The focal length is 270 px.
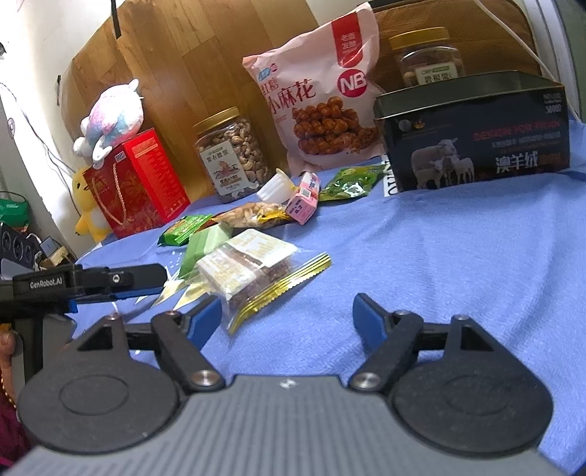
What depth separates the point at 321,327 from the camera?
157 millimetres

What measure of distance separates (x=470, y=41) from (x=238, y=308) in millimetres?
498

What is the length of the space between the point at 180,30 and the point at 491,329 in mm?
625

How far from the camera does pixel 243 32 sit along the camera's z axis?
387 millimetres

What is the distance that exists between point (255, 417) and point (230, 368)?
123 millimetres

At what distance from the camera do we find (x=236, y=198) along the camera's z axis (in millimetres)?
479

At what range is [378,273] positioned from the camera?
0.172 meters

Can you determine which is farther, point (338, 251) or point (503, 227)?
point (338, 251)

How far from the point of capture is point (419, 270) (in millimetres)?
157

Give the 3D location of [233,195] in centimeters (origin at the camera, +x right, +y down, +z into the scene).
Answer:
(-9.2, -7.0, 47.6)

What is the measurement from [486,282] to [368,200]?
0.165 meters

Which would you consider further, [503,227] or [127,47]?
[127,47]

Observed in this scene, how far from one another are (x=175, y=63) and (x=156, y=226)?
35.0cm

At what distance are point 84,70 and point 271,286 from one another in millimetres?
770

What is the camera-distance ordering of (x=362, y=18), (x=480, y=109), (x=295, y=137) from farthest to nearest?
1. (x=295, y=137)
2. (x=362, y=18)
3. (x=480, y=109)

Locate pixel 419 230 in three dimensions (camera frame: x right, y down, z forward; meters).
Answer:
(0.100, -0.003, 0.187)

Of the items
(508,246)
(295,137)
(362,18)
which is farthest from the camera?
(295,137)

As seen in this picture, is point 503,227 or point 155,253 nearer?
point 503,227

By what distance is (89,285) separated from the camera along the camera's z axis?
14.1 cm

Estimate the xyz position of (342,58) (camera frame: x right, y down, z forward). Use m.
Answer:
(0.083, -0.253, 0.326)

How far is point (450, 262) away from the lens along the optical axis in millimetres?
149

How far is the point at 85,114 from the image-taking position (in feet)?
1.844

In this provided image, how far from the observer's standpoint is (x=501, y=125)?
0.165 m
